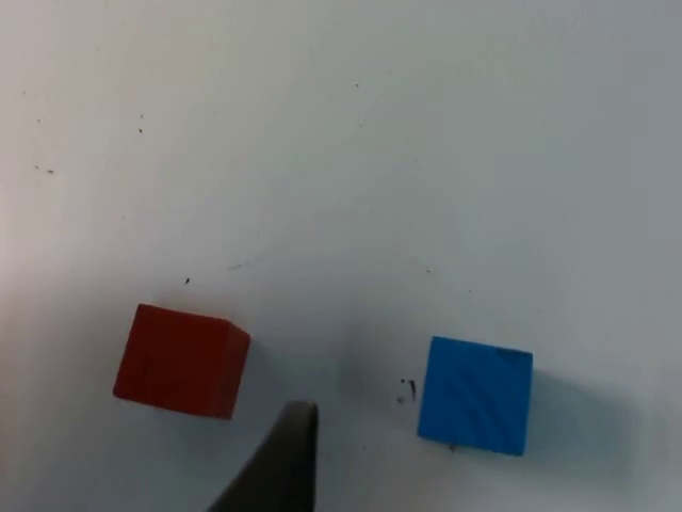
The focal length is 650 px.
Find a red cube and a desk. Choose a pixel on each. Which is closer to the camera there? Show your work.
Red cube: at (182, 362), depth ≈ 32.9 cm
Desk: at (341, 140), depth ≈ 41.1 cm
Depths: 32.9 < 41.1
Closer to the camera: red cube
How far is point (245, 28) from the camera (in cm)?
44.2
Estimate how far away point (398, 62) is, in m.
0.423
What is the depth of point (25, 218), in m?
0.418
